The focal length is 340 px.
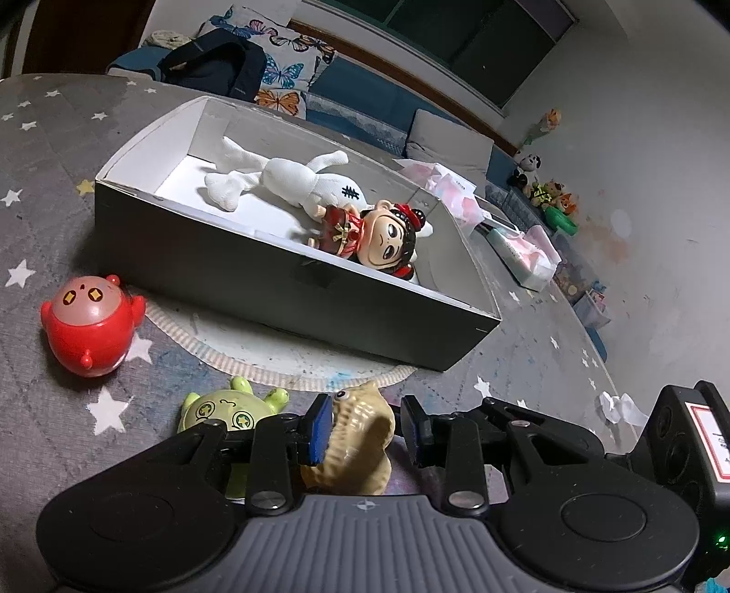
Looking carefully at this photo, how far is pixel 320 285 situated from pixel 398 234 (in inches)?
4.64

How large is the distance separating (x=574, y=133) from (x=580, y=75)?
63.3 centimetres

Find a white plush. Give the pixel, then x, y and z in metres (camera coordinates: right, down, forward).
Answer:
(292,178), at (-0.068, -0.129, 0.284)

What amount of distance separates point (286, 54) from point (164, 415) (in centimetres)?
163.2

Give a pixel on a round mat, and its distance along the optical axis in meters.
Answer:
(274, 356), 0.210 meters

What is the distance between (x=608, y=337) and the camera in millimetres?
1737

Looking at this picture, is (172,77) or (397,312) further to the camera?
(172,77)

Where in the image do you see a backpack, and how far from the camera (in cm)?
(219,59), 85.4 cm

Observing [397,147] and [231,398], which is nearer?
[231,398]

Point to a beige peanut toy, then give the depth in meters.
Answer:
(361, 438), 0.145 meters

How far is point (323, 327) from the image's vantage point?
0.222 meters

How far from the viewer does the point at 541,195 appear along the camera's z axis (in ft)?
7.012

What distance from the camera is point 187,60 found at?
29.06 inches

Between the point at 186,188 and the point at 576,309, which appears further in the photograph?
the point at 576,309

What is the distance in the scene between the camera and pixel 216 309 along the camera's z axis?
202 millimetres

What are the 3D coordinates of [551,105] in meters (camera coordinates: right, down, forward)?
(1.539, -1.806, 2.098)

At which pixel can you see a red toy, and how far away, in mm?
(91, 329), 111 mm

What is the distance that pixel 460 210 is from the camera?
1.505 ft

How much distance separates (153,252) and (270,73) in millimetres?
1500

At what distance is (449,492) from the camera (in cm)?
6.2

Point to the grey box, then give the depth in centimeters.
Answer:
(292, 274), 18.2 centimeters

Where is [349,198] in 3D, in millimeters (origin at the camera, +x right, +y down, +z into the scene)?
(-16, -111, 294)

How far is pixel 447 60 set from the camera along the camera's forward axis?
2.158m
